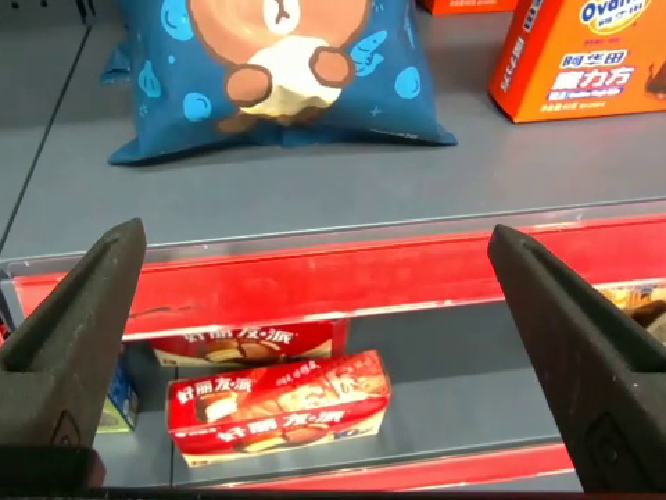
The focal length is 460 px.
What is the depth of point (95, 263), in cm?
10.0
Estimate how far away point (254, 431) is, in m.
0.482
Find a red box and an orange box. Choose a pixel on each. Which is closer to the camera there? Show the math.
Red box: at (278, 403), depth ≈ 47.2 cm
Orange box: at (623, 56), depth ≈ 26.0 cm
Comparison: 26.0 < 47.2
Answer: orange box
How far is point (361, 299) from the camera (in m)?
0.242
